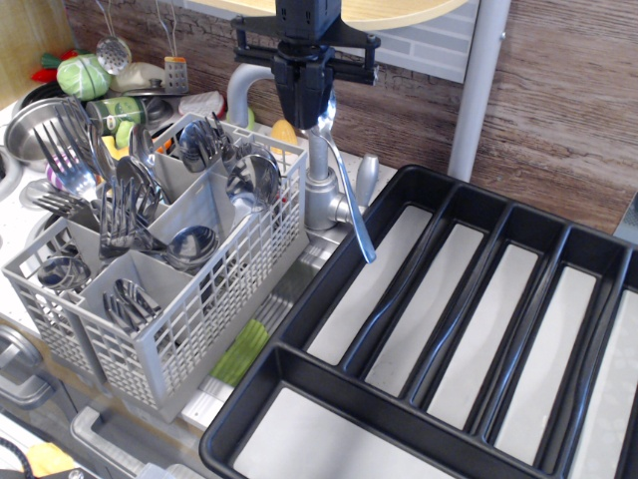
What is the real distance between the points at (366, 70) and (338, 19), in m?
0.05
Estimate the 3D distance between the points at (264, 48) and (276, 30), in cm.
2.4
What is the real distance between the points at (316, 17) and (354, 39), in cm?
2.8
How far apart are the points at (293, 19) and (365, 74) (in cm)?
5.7
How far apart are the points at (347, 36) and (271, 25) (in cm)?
5.3
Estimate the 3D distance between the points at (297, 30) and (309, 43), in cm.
1.1
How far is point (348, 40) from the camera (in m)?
0.39
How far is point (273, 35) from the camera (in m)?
0.40
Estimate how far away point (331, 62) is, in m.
0.40
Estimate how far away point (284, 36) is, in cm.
39.1
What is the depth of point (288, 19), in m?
0.38
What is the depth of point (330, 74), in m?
0.41
